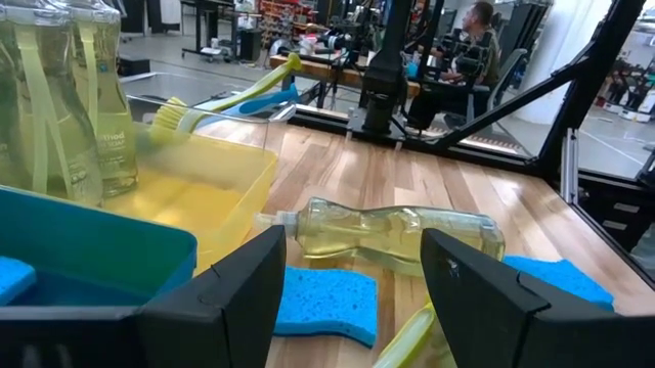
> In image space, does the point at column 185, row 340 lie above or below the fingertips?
below
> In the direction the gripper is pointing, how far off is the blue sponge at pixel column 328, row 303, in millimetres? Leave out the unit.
145
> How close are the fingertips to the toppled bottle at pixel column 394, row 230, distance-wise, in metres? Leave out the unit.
0.253
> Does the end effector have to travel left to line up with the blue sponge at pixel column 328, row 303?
yes
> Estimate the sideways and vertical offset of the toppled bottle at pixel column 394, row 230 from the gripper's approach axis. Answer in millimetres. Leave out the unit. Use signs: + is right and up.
58, -109
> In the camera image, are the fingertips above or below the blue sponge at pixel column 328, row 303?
above
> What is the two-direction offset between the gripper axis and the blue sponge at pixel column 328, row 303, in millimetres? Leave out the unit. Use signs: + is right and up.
-12, -141
